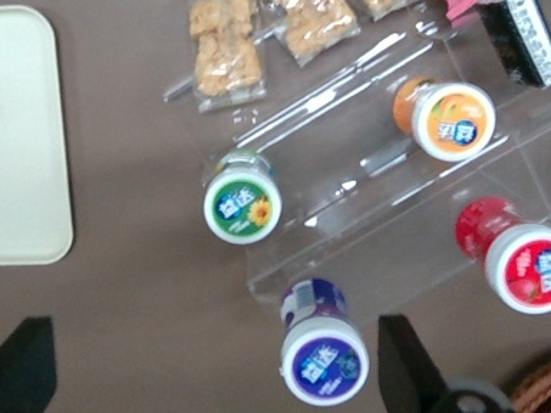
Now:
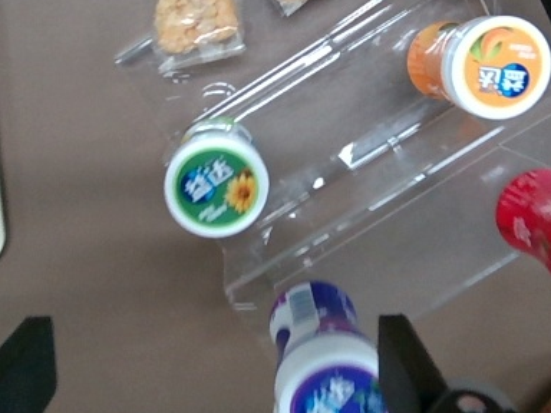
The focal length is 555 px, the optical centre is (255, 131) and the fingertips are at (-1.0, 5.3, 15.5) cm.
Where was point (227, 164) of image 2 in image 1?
[250, 191]
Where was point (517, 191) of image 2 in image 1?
[468, 215]
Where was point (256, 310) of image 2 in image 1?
[271, 298]
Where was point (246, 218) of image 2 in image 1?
[264, 230]
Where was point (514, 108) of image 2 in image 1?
[465, 153]
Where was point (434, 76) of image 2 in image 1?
[409, 124]
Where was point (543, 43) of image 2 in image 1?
[487, 105]
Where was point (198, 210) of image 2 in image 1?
[229, 224]
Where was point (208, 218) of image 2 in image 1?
[236, 230]
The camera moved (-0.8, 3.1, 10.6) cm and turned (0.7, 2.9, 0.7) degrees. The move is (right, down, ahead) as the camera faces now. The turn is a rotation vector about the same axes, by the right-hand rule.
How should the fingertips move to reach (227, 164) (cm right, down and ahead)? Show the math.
Same point in image 1: (250, 191)
Lens distortion: small
With the camera's turn undone = (250, 191) rotated by (-0.7, -2.9, -0.7) degrees = (223, 198)
Shift in y = 198 - 164 = 34 px
Pixels from centre = 198 - 131 = 67 px
Depth = (focal length × move down - pixels from centre × move ahead) / shift = (555 × 3.1 - 67 × 10.6) / 34 = (1720.5 - 710.2) / 34 = 1010.3 / 34 = 29.7 cm
Right of the camera = (x - centre x) × depth / focal length = (227 - 255) × 29.7 / 555 = -1.5 cm
Down from the camera = (y - centre y) × depth / focal length = (164 - 131) × 29.7 / 555 = 1.8 cm
Offset = (right, down, depth) - fingertips = (-1.5, 1.8, 29.7) - (-1.0, 5.3, 15.5) = (-0.5, -3.5, 14.2) cm
If I closed now, would that point be between the fingertips? no
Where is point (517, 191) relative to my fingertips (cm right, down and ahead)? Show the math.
Same point in image 1: (468, 215)
Lens distortion: small
With the camera's turn undone = (468, 215) rotated by (-0.7, -2.9, -0.7) degrees = (438, 218)
Shift in x = 438 - 517 = -79 px
Pixels from centre = 438 - 255 = 183 px
Depth = (focal length × move right - pixels from centre × move ahead) / shift = (555 × (-0.8) - 183 × 10.6) / (-79) = (-444 - 1939.8) / (-79) = -2383.8 / (-79) = 30.2 cm
Right of the camera = (x - centre x) × depth / focal length = (517 - 255) × 30.2 / 555 = 14.3 cm
Down from the camera = (y - centre y) × depth / focal length = (191 - 131) × 30.2 / 555 = 3.3 cm
Offset = (right, down, depth) - fingertips = (14.3, 3.3, 30.2) - (-1.0, 5.3, 15.5) = (15.3, -2.0, 14.7) cm
If I closed now, would that point be between the fingertips? no
